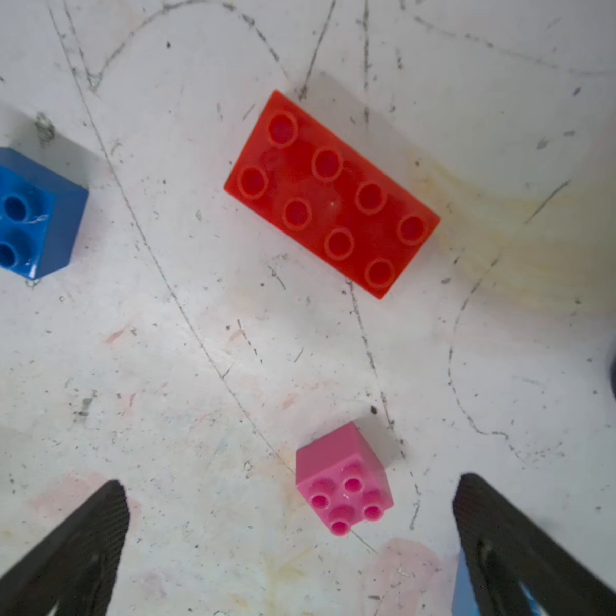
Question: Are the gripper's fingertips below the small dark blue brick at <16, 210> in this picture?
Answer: Yes.

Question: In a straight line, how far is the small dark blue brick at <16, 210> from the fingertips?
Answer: Around 0.119 meters, I'd say.

